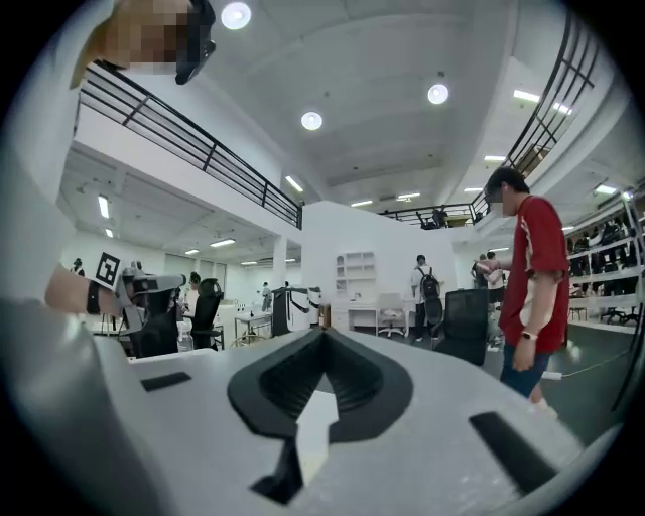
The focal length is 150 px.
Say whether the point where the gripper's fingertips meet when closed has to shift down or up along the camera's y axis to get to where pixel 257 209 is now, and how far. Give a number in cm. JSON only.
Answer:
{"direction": "up", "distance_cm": 102.5}

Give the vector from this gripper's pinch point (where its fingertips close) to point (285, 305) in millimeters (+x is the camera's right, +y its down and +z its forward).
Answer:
(-737, 956, 2723)

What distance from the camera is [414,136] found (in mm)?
3889

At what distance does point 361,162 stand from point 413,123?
2.431m

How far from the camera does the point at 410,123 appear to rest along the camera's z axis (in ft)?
11.369

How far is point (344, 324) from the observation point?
3074 mm

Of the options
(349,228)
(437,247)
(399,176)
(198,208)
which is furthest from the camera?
(399,176)

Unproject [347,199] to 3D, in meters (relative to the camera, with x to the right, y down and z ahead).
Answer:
(1.260, -2.992, 7.952)

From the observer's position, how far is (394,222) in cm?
356.8

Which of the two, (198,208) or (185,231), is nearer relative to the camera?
(198,208)

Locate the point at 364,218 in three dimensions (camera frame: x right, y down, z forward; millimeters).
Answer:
(1059, -943, 3872)

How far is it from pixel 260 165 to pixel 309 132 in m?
2.124

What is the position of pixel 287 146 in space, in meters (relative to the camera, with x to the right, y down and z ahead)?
(-1.178, -3.496, 4.290)

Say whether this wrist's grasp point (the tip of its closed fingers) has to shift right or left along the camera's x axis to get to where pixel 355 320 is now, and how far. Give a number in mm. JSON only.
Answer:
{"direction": "right", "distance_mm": 773}

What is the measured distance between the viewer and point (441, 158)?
4461 mm

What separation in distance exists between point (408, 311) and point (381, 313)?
58.1 centimetres

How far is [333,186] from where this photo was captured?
277.40 inches

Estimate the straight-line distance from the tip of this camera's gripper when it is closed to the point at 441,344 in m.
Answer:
1.877

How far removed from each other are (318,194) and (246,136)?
3.633 meters

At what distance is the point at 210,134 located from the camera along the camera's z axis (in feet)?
6.614

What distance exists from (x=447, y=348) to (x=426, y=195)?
8.212m

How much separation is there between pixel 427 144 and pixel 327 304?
6232mm

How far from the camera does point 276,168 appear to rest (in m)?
4.262

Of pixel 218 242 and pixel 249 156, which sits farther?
pixel 218 242

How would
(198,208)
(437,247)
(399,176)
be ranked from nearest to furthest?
(198,208) < (437,247) < (399,176)

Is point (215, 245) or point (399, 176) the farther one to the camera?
point (399, 176)

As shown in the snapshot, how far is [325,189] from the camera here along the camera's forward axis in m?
6.793
